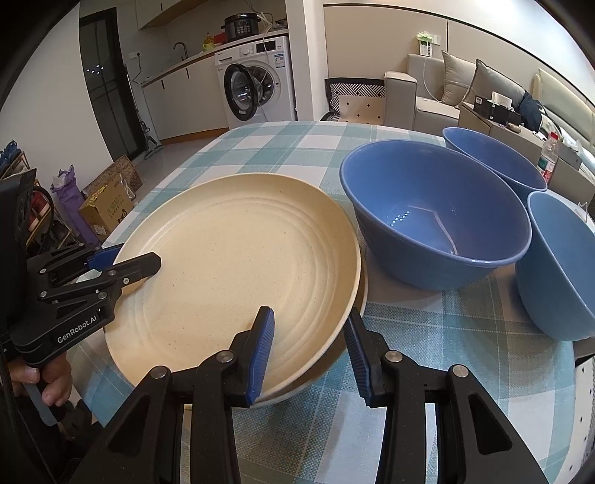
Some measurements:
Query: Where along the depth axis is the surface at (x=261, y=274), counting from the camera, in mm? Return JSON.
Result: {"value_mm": 165}
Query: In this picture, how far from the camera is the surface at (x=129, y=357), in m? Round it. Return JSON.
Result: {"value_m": 0.11}
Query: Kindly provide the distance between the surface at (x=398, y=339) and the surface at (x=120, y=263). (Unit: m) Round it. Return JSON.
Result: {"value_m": 0.23}
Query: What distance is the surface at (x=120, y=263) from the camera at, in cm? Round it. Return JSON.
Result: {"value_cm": 13}
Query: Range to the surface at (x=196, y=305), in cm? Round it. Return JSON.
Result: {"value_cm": 15}
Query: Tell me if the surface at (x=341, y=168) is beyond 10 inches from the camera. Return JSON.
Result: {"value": false}
